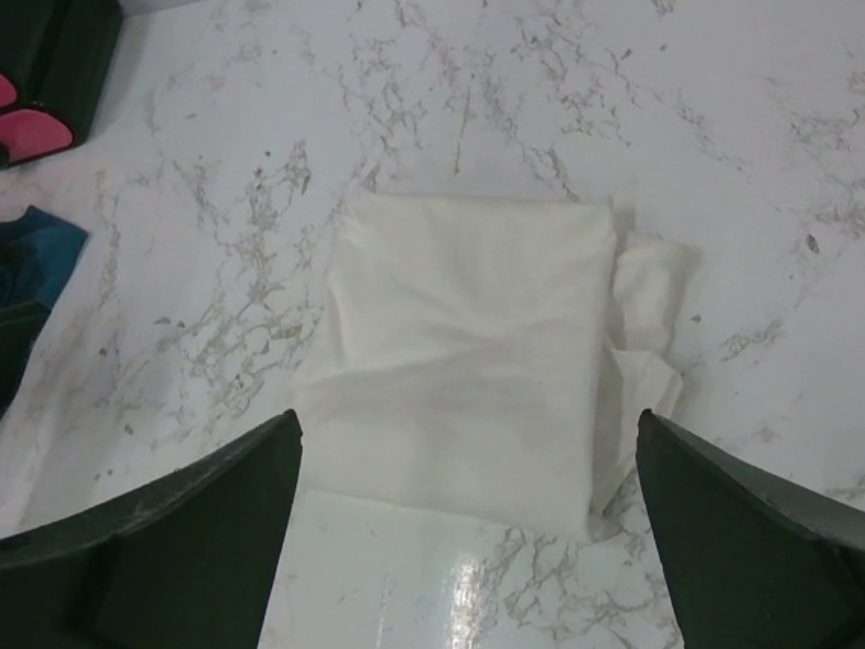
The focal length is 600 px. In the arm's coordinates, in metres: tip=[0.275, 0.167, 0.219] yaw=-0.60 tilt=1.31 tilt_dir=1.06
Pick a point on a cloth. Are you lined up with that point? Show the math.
Cloth: pixel (465, 367)
Where the gripper would land if lowered straight down: (577, 522)
Offset right in the image ≈ -0.062 m
Offset up in the image ≈ 0.096 m
Image right, in the arm's axes = (cos(yaw), sin(yaw)) = (cos(-0.60), sin(-0.60)) = (0.825, -0.565)
Image up, in the arm's axes = (-sin(yaw), cos(yaw)) = (0.565, 0.825)
Move = offset right × image right + offset up × image up = -0.062 × (0.825, -0.565) + 0.096 × (0.565, 0.825) = (0.003, 0.114) m
Target = tip + move = (0.275, 0.167) + (0.003, 0.114) = (0.278, 0.281) m
Length of the move = √(0.003² + 0.114²) = 0.114 m
Lined up (within 0.02 m)? 0.114 ≥ 0.02, so no
